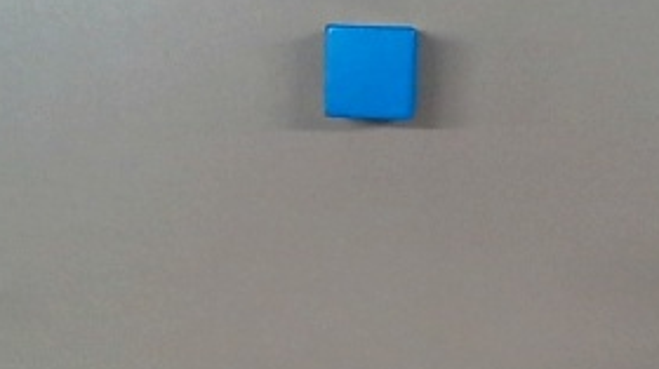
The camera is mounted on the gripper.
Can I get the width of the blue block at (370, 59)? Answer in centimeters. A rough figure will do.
5 cm

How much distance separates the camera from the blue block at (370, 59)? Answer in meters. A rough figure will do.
0.50 m

